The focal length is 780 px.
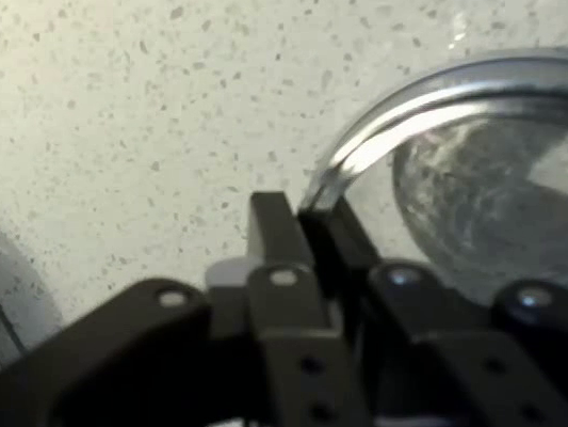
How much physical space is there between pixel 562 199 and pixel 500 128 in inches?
0.96

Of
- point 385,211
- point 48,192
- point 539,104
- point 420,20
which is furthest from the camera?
point 48,192

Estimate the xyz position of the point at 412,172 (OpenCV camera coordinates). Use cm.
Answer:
(3.6, -1.2, 23.0)

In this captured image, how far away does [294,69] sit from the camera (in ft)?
0.763

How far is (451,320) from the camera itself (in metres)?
0.122

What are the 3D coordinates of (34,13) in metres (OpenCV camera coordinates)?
(-0.083, -0.067, 0.251)

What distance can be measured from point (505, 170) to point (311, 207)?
0.077 meters

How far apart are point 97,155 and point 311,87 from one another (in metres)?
0.082

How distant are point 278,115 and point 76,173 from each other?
0.267 feet

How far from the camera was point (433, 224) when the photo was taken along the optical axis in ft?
0.772

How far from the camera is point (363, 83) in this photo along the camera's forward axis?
0.750ft

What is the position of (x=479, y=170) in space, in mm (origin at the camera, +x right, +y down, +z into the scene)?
(52, -12, 224)

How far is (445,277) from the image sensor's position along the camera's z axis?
24.1 centimetres

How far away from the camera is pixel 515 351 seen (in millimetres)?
108

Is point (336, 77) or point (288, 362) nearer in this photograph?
point (288, 362)

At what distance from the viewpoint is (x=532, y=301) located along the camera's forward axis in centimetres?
12.8

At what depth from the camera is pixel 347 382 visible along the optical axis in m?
0.098

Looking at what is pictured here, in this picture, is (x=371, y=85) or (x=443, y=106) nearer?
(x=443, y=106)

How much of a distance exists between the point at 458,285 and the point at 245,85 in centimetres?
8.5

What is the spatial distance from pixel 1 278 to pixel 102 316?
21.4cm

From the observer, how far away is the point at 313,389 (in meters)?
0.097

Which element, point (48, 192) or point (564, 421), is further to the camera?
point (48, 192)

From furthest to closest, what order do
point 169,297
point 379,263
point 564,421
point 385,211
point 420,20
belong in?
1. point 385,211
2. point 420,20
3. point 379,263
4. point 169,297
5. point 564,421
